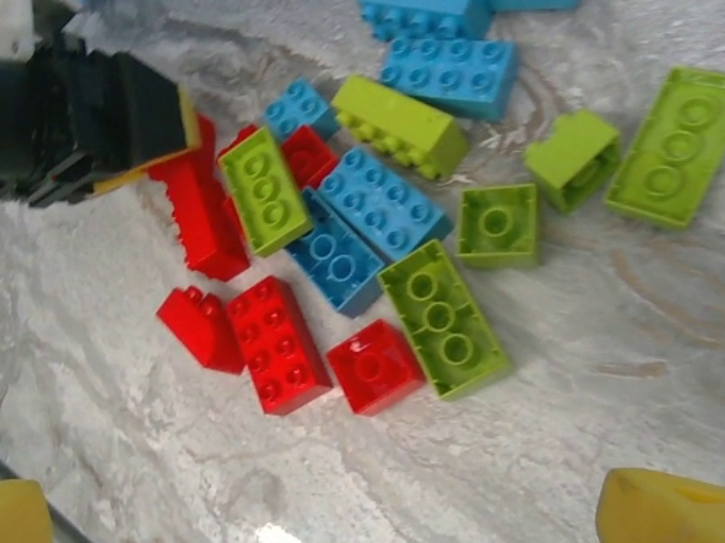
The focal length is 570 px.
If you pan a magnifier upward starting at the photo's bottom edge, which of the light-blue brick @ (393,215) or the long green brick @ (451,338) does it pass over first?
Answer:
The long green brick
In a y-up frame laid over the photo, is the y component of the offset vector from the long green brick @ (451,338) toward the light-blue brick @ (393,215) positive or negative?
Answer:
Positive
